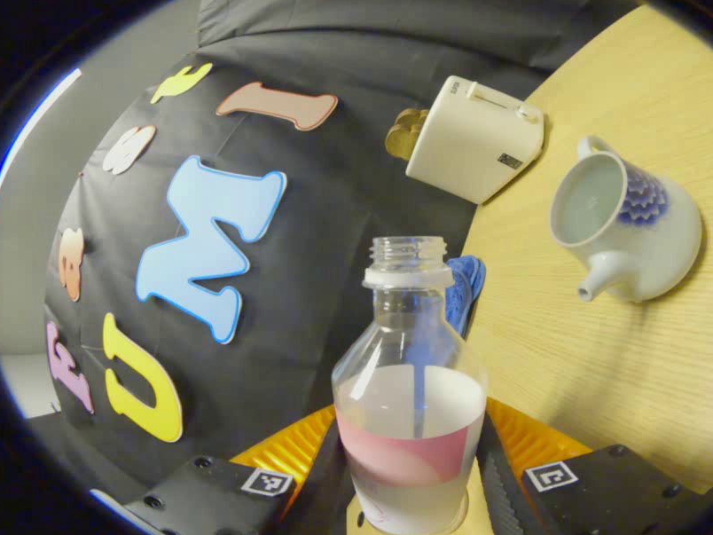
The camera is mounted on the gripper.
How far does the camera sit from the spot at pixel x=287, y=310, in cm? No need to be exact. 51 centimeters.
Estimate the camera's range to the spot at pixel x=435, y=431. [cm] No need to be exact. 8 centimeters.
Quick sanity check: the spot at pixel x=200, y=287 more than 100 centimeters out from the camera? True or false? False.
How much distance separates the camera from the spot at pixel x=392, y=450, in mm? 81 millimeters.
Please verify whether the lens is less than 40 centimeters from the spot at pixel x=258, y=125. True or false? False.
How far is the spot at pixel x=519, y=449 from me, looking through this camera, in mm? 70 millimeters.
